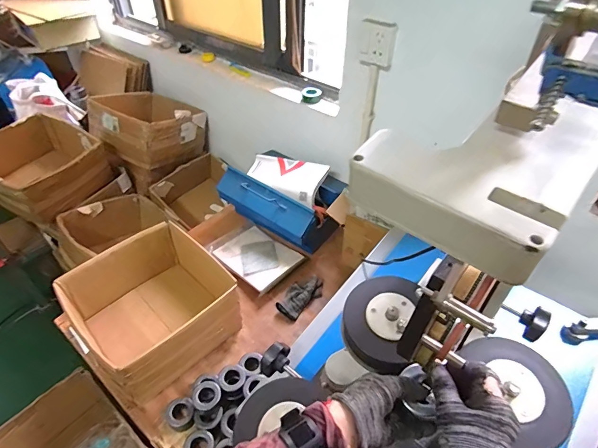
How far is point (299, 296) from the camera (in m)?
1.036
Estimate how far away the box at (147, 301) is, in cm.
92.1
